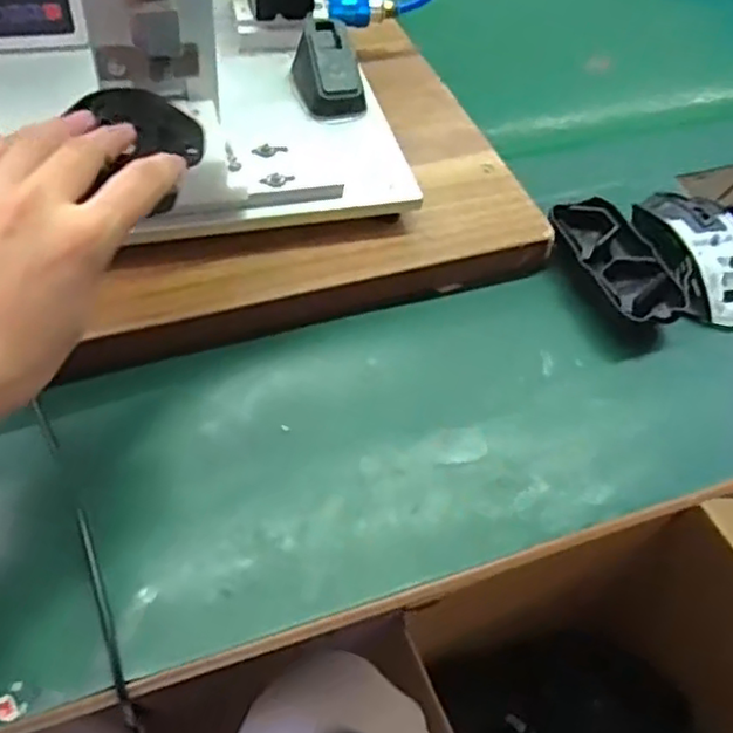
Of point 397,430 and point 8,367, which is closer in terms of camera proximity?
point 8,367

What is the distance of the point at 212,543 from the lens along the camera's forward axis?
39.7 cm

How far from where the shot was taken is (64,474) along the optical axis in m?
0.412

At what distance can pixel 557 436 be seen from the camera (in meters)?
0.456

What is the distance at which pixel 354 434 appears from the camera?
1.455 ft

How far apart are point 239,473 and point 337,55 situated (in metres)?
0.306

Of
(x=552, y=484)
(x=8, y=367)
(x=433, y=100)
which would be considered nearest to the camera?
(x=8, y=367)

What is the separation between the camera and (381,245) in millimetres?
510

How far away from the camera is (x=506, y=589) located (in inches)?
34.64

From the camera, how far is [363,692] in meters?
0.538

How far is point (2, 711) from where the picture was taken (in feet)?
1.107

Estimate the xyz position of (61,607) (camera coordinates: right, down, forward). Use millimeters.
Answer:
(-153, 120, 386)

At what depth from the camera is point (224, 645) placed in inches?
14.44

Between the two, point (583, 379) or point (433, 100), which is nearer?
point (583, 379)

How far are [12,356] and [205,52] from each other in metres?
0.239

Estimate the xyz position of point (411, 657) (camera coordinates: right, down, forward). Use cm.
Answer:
(4.1, 26.7, 71.2)

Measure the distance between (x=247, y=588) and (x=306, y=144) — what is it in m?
0.288

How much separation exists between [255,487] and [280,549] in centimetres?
3.8

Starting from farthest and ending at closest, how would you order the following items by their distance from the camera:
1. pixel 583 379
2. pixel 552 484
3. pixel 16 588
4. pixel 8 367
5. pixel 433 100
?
1. pixel 433 100
2. pixel 583 379
3. pixel 552 484
4. pixel 16 588
5. pixel 8 367

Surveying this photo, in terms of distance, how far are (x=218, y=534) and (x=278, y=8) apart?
39.1cm

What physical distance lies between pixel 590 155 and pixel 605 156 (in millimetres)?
13

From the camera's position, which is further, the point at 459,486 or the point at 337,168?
the point at 337,168

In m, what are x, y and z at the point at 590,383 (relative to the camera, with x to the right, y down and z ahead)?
(0.140, 0.011, 0.482)
